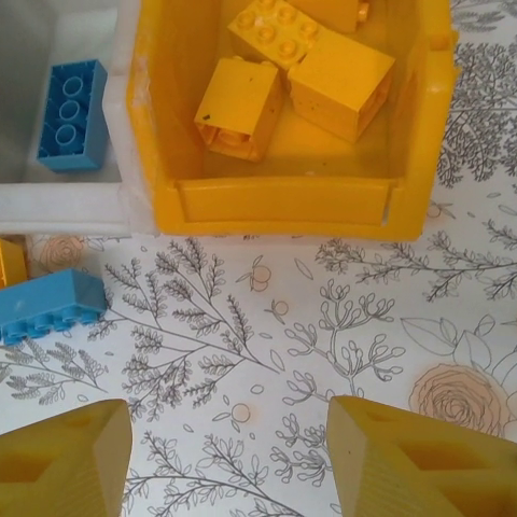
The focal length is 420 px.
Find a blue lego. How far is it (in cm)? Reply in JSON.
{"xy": [75, 131], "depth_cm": 23.6}
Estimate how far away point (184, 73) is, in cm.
20.6
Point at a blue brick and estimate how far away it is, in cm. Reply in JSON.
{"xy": [35, 307], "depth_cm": 21.0}
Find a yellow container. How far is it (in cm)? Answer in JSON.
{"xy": [320, 183], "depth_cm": 17.6}
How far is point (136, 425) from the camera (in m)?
0.215
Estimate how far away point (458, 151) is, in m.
0.211
